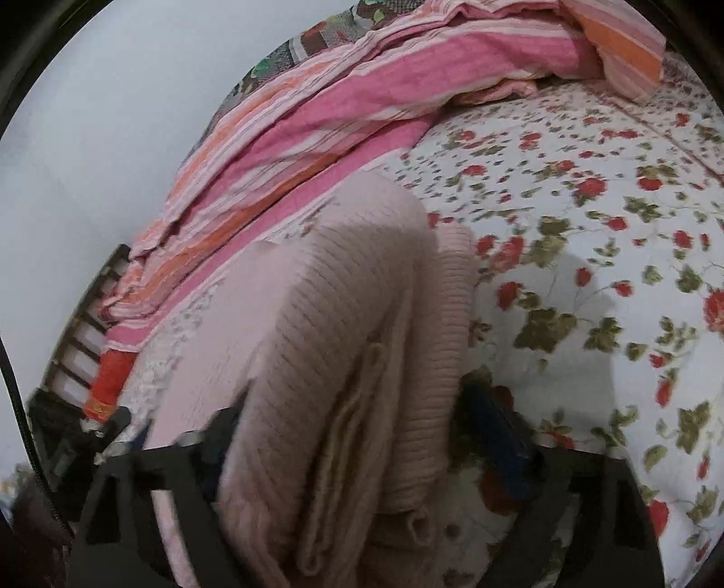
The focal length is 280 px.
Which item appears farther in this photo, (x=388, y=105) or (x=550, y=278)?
(x=388, y=105)

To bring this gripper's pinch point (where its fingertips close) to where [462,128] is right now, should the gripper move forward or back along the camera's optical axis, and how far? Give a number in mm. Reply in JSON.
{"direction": "forward", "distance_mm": 143}

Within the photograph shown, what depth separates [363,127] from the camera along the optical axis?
33.0 cm

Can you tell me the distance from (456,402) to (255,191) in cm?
45.7

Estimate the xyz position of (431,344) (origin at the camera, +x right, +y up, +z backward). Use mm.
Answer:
(24, -14, -102)

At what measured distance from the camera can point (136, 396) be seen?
1.429 feet

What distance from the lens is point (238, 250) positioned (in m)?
0.453

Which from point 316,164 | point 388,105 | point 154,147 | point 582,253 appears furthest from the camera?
point 154,147

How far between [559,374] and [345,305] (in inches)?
3.02

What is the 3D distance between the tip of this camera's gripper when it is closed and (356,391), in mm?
49

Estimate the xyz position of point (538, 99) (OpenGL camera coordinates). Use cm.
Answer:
(21.7, 26.5, -23.0)

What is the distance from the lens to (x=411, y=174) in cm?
26.3

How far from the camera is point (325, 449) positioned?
74mm

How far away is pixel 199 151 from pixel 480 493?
0.634 m

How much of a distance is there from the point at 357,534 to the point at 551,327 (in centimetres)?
10.1

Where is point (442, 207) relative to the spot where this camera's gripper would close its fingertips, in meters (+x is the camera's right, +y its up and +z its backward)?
(0.054, 0.110, -0.063)

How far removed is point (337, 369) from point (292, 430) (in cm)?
2.2

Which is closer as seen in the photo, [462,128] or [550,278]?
[550,278]

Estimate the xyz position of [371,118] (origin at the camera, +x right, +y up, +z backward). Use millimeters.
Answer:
(5, 252, -311)

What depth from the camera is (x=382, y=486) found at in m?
0.080

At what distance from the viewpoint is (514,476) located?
61mm

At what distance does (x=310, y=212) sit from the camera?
36.7 centimetres

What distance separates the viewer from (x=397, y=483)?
3.20 inches

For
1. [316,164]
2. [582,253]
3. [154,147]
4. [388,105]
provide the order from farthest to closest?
[154,147], [316,164], [388,105], [582,253]

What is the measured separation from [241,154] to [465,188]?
0.372 m

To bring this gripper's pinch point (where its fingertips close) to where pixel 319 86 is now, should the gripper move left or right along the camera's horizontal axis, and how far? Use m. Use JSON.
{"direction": "left", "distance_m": 0.069}

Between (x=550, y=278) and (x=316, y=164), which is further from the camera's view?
(x=316, y=164)
